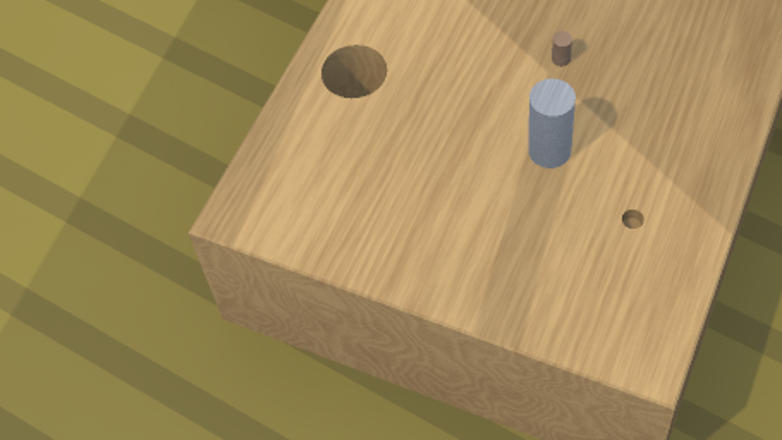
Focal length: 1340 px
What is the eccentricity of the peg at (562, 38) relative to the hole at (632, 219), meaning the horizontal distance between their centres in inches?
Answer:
About 1.7 inches.
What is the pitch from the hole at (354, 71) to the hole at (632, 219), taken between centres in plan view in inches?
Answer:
About 2.8 inches.
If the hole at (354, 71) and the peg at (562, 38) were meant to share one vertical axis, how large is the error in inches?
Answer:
About 1.8 inches.
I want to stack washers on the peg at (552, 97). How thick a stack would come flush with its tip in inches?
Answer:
About 0.8 inches.
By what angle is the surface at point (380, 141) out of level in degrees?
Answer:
About 0 degrees.
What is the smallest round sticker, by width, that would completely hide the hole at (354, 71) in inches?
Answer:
About 0.6 inches.
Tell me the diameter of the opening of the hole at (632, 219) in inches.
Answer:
About 0.2 inches.
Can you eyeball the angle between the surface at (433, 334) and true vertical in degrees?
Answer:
About 0 degrees.
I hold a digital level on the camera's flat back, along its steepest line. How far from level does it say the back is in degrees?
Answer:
About 30 degrees.
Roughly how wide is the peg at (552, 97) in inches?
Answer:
About 0.4 inches.
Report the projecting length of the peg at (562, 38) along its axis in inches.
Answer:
About 0.3 inches.
